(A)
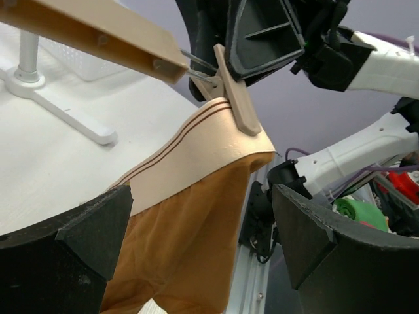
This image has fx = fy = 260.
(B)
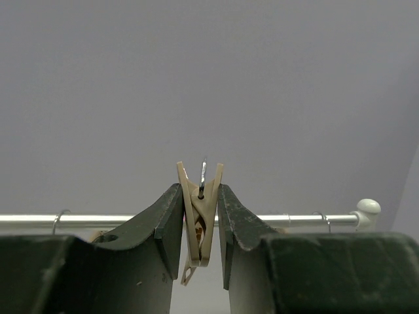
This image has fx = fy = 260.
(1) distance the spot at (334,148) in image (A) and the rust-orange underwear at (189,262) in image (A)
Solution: 386 millimetres
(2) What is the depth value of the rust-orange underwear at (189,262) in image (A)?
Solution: 174 millimetres
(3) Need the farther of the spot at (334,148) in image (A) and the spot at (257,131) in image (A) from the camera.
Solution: The spot at (334,148) in image (A)
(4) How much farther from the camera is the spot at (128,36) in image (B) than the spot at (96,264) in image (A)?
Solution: 366 millimetres
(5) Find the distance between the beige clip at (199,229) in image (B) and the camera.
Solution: 143 millimetres
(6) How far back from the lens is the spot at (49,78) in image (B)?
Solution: 462 millimetres
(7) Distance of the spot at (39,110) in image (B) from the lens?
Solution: 472 millimetres
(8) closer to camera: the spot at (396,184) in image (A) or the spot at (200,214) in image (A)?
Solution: The spot at (200,214) in image (A)
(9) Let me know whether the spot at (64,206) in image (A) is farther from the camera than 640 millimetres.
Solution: No
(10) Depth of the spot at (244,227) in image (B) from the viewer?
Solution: 84 millimetres
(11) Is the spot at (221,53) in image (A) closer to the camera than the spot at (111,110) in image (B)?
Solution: Yes
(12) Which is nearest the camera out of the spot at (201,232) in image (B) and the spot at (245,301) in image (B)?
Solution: The spot at (245,301) in image (B)
